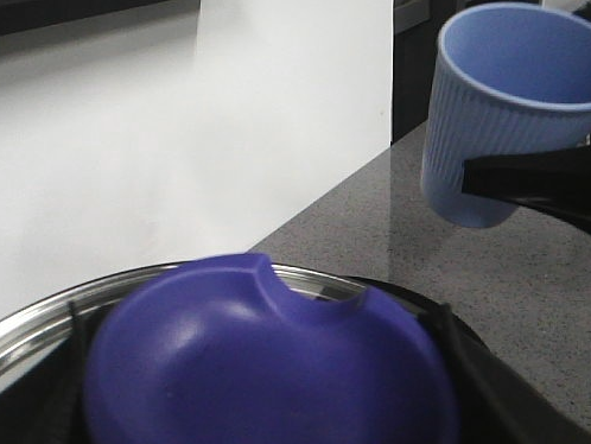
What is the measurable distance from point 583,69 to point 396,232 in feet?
1.361

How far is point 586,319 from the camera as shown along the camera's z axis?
552mm

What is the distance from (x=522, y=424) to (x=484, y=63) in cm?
26.8

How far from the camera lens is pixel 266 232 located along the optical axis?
71.0 centimetres

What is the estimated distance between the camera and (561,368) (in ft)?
1.647

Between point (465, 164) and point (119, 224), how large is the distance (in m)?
0.330

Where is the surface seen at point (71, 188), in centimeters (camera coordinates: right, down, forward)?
(-17.9, -2.7, 46.2)

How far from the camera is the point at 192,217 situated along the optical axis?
23.27 inches

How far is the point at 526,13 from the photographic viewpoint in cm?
29.5

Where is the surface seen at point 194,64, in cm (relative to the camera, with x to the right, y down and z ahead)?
(-9.4, -14.6, 53.3)

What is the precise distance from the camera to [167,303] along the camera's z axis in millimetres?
100

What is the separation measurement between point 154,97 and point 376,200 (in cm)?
35.5

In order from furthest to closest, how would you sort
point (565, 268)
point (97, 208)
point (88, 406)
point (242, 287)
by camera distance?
point (565, 268) > point (97, 208) > point (242, 287) > point (88, 406)

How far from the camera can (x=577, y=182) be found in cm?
26.9

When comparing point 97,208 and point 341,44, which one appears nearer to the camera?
point 97,208

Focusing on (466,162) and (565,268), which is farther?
(565,268)

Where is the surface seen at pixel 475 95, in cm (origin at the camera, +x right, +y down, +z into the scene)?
(8.0, -5.6, 26.1)

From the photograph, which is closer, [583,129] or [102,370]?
[102,370]

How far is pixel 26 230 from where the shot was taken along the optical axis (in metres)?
0.440

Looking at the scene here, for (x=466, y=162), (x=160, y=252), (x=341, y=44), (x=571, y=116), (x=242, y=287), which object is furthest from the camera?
(x=341, y=44)

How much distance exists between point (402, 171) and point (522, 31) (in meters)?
0.538

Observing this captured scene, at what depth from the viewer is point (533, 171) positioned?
10.77 inches

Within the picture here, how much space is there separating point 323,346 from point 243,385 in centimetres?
1.4
